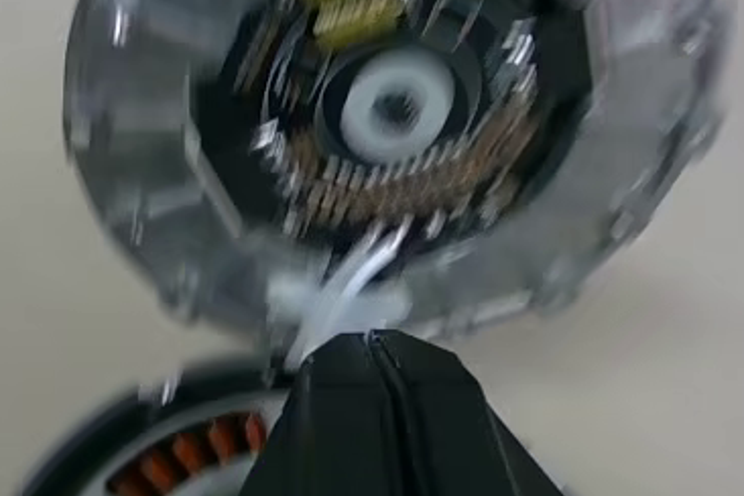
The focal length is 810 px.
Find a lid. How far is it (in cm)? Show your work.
Location: (393, 57)
Endpoints: (66, 86), (726, 32)
Size in pixels = sqrt((726 - 66)^2 + (86 - 32)^2) = 662 px
Real size ≈ 9.1 cm
Distance from the camera = focal length * real size / size in pixels = 810 * 9.1 / 662 = 11.1 cm
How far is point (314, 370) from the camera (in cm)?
8.2
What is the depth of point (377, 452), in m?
0.069
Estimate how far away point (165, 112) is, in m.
0.112
